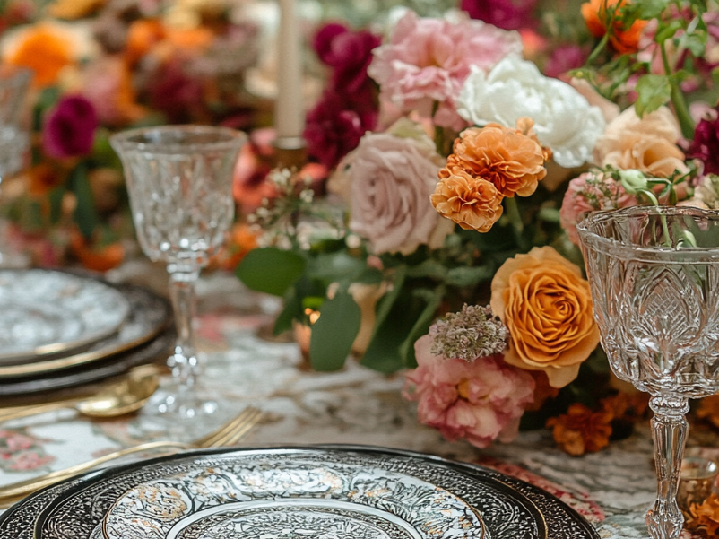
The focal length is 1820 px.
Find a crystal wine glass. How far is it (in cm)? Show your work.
Location: (183, 242)
Edge pixels: (178, 126), (183, 438)
Size in the image = √((183 - 178)² + (438 - 126)²) = 312 px
Physical size ≈ 21.3 cm
Depth = focal length · physical size / size in the image = 1820 · 21.3 / 312 = 124.2 cm
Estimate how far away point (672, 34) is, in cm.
113.2
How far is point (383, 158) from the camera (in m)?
1.152
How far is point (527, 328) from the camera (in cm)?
108.9
